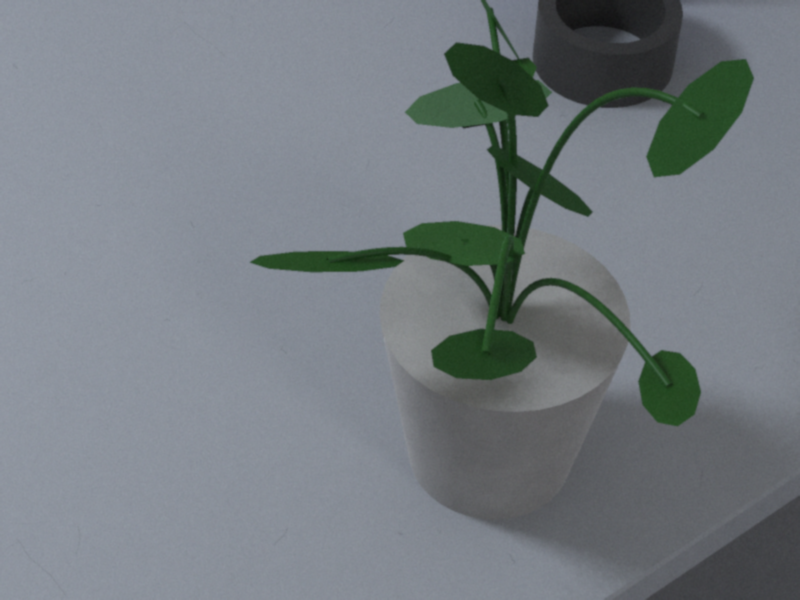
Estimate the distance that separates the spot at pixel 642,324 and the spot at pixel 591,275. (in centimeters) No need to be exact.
approximately 15 cm
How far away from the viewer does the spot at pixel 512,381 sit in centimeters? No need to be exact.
approximately 100 cm
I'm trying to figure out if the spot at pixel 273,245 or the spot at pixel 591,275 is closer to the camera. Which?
the spot at pixel 591,275
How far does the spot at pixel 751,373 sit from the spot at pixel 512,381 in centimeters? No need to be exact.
approximately 23 cm
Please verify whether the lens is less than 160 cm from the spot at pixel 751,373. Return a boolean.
true
